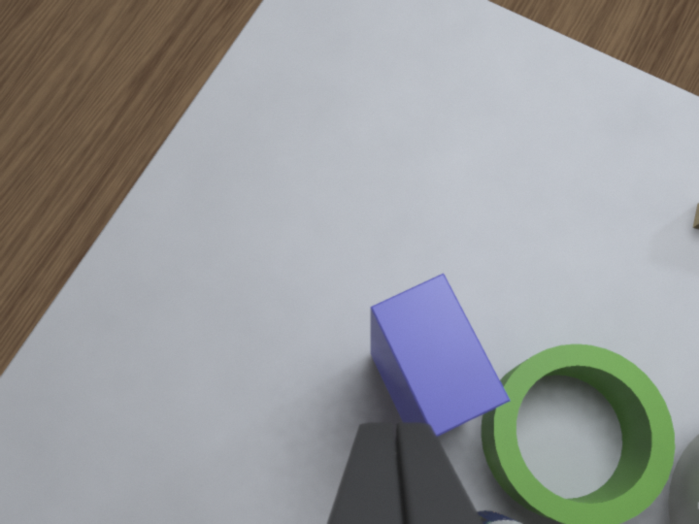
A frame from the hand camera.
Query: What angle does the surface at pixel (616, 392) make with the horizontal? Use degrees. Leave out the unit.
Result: 90
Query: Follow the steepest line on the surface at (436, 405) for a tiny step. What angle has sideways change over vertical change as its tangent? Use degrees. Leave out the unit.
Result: 90
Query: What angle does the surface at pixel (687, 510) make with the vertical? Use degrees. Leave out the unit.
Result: 8
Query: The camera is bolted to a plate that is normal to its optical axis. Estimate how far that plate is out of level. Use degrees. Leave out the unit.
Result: 16
